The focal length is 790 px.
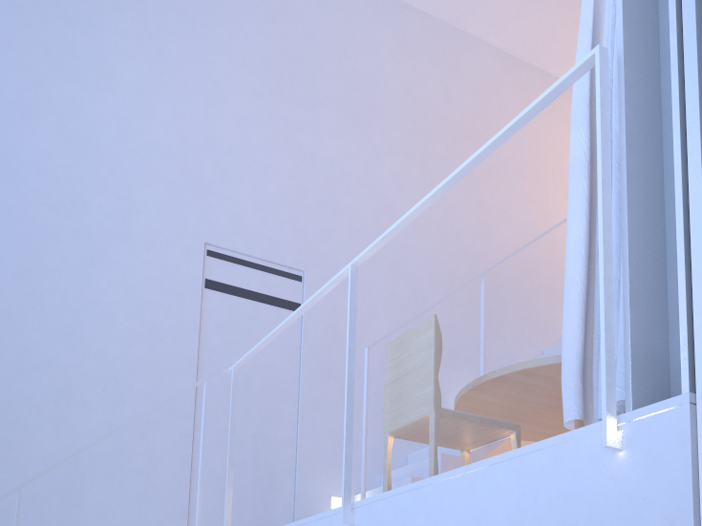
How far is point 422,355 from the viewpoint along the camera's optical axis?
5.53ft

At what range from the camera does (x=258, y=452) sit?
2588 millimetres

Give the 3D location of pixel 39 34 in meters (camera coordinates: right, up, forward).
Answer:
(-0.98, 0.67, 2.82)

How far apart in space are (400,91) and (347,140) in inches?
15.0

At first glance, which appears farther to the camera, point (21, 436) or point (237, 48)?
point (237, 48)

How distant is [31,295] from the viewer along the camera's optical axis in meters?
2.44

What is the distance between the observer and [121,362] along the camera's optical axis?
2.49 meters

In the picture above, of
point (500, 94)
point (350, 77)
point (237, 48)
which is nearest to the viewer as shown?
point (237, 48)

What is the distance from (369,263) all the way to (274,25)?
3.01 ft

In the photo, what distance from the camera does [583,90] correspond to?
4.61 feet

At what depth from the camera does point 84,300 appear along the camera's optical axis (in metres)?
2.51

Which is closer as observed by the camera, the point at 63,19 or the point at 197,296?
the point at 197,296

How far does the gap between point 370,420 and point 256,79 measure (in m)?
1.28

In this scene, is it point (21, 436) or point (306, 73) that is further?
point (306, 73)

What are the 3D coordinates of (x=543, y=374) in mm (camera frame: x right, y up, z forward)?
(420, -235, 1744)

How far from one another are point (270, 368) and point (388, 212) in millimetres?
849

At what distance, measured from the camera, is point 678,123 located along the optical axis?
1.05 meters

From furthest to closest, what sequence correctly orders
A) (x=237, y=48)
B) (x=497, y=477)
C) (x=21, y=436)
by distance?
(x=237, y=48) > (x=21, y=436) > (x=497, y=477)

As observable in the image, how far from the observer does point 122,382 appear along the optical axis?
2457mm

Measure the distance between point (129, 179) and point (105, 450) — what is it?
2.95 feet

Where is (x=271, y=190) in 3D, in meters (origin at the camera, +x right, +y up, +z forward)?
(-0.28, 0.23, 3.04)

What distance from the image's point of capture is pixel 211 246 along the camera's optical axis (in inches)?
111

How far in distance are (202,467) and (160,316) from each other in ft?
2.28
